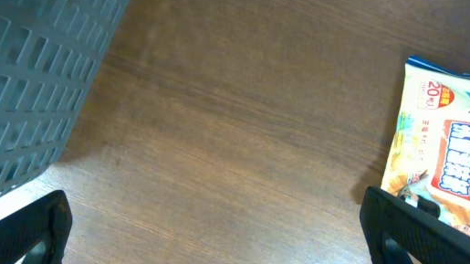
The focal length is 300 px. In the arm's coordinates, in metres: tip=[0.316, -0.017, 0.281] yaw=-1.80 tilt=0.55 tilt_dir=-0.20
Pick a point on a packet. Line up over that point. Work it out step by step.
Packet: pixel (447, 173)
Going straight down, the gripper lands at: (219, 147)
Gap right in the picture ≈ 0.277 m
Gap up in the picture ≈ -0.027 m
Picture right, in the arm's axes = (cos(yaw), sin(yaw)) = (cos(-1.80), sin(-1.80)) = (-0.227, -0.974)
Picture up, in the arm's axes = (-sin(yaw), cos(yaw)) = (0.974, -0.227)
Move = gap right × picture right + gap up × picture up = 0.277 × (-0.227, -0.974) + (-0.027) × (0.974, -0.227) = (-0.089, -0.264) m
Goal = tip + move = (0.316, -0.017) + (-0.089, -0.264) = (0.227, -0.281) m
Length of the move = √((-0.089)² + (-0.264)²) = 0.279 m
Lined up to begin with (within 0.02 m)? 0.279 ≥ 0.02, so no
